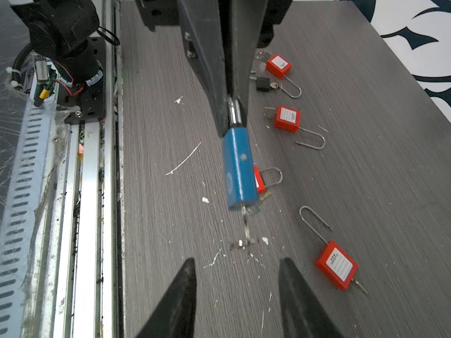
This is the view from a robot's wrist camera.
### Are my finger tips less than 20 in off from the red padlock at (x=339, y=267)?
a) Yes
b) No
a

